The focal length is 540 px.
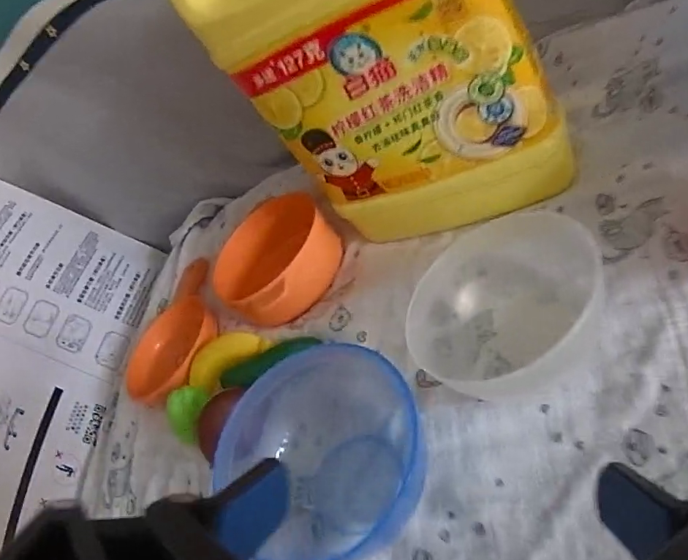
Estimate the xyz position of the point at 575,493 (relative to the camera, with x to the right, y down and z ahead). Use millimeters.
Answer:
(90, 85, 190)

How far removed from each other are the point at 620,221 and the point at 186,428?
284 millimetres

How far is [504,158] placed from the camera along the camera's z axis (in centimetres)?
27.5

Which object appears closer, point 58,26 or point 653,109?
point 653,109

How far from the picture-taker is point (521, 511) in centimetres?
19.9

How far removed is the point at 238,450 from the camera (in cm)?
24.8

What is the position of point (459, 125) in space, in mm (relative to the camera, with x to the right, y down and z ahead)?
(56, -79, 264)

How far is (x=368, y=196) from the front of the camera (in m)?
0.316

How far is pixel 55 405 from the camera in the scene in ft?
1.557

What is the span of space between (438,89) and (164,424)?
0.297 meters

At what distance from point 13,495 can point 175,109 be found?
15.16 inches

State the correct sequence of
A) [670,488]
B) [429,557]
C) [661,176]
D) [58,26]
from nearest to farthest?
[670,488] < [429,557] < [661,176] < [58,26]

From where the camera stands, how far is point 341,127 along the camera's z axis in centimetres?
28.0

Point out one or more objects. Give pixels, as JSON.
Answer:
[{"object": "clear blue bowl", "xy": [321, 450]}, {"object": "clear white bowl", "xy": [504, 304]}]

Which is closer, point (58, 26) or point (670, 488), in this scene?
point (670, 488)

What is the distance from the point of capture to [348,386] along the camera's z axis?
257 millimetres

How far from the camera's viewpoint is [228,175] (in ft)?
1.739

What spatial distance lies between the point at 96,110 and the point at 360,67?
14.76 inches
